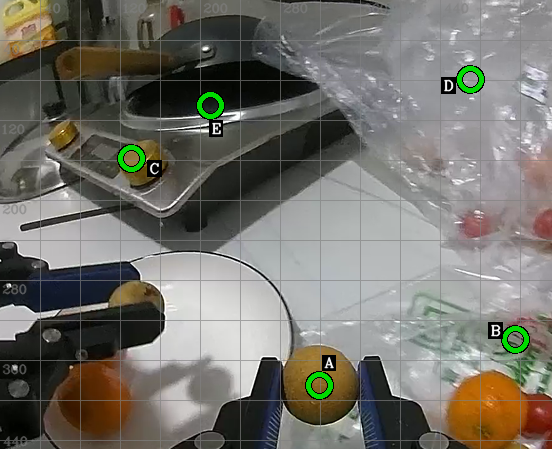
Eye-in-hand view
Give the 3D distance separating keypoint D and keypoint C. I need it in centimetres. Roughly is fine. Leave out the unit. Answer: 29
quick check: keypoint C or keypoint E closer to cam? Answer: keypoint C
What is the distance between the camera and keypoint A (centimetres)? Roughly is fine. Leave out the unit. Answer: 10
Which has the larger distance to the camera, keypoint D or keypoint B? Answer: keypoint D
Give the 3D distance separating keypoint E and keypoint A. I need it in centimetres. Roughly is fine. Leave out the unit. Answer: 36
